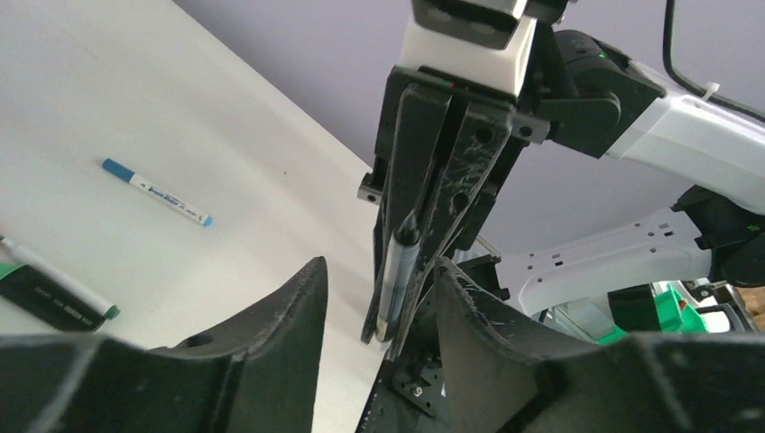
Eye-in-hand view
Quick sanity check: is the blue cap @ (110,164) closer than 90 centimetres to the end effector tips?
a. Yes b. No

a

